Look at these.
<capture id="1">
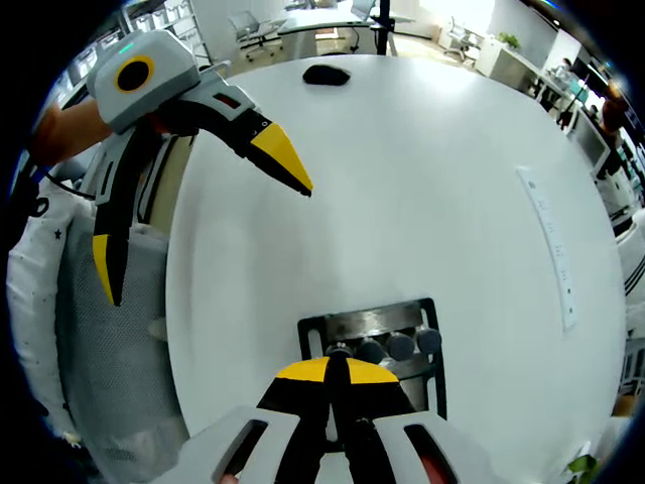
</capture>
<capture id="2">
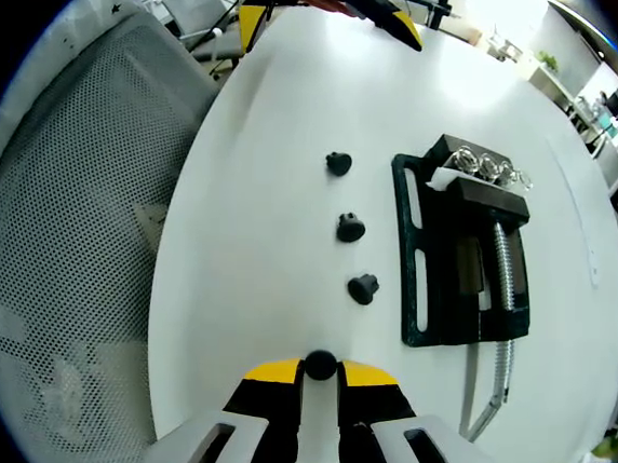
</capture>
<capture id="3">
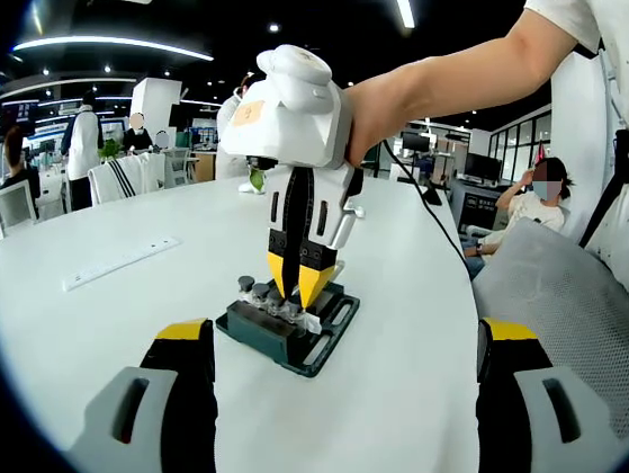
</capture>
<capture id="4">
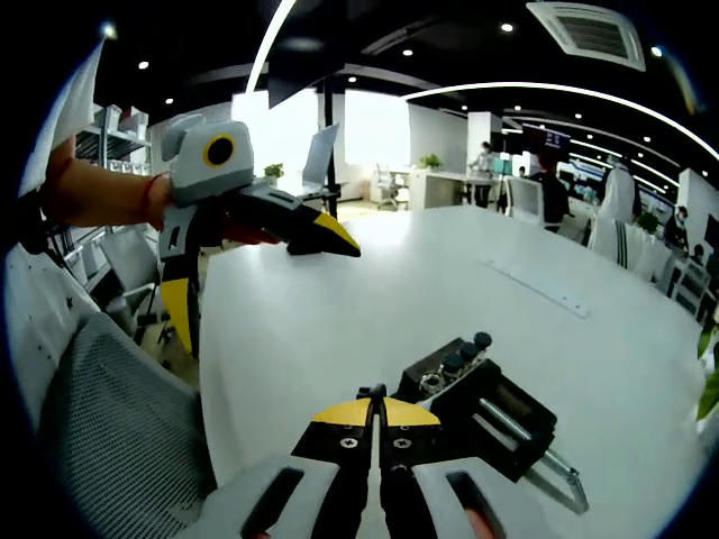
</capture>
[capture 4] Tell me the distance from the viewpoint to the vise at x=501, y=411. It's roughly 16.5 cm from the lens.
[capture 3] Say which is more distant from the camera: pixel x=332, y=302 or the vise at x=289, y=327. The farther one is pixel x=332, y=302.
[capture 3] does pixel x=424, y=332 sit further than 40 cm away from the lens No.
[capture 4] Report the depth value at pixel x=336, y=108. Looks like 359.0 cm.
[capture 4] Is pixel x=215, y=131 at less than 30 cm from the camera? Yes.
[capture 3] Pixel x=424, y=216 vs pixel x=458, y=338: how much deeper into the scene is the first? Approximately 56.6 cm.
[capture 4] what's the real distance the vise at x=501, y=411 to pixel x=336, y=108 They're about 499.4 cm apart.
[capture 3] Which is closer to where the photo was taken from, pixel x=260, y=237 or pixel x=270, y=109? Pixel x=270, y=109 is nearer the lens.
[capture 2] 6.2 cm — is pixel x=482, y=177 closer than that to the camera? No.
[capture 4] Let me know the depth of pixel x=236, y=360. About 26.8 cm.
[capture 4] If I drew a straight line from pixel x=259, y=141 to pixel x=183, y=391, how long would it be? Best guess: 422.1 cm.
